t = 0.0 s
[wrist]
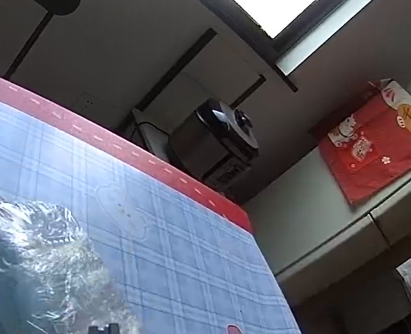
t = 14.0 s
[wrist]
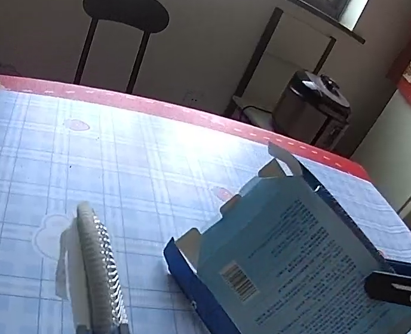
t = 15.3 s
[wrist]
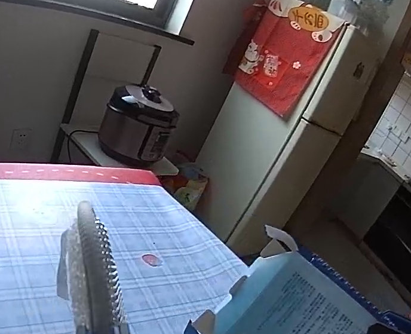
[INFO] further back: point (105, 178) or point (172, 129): Point (172, 129).
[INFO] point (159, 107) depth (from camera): 1.39 meters.
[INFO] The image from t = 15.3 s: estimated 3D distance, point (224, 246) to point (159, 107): 0.88 meters.
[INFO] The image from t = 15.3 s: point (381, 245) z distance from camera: 3.23 meters.
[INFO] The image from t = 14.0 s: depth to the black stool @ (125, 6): 0.99 meters.
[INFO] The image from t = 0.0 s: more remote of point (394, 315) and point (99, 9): Point (394, 315).
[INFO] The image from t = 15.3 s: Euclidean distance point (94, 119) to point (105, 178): 1.07 meters.
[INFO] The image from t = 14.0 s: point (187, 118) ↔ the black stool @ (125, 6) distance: 0.64 meters.
